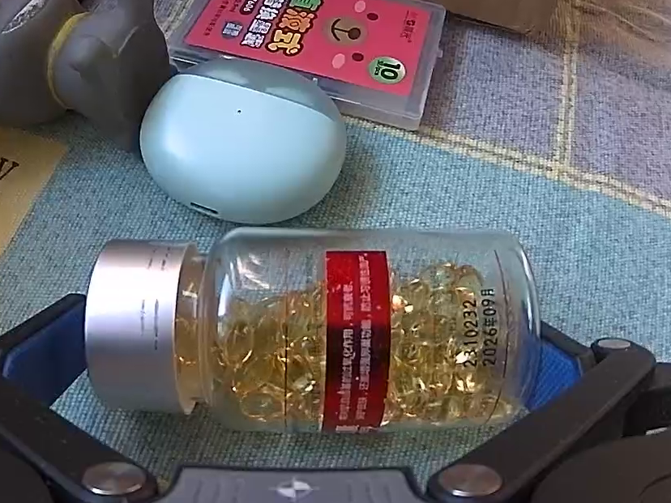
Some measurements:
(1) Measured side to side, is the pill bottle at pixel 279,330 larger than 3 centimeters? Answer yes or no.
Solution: Yes.
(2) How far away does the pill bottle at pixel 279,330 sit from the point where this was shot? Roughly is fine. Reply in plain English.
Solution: The depth of the pill bottle at pixel 279,330 is 11 centimeters.
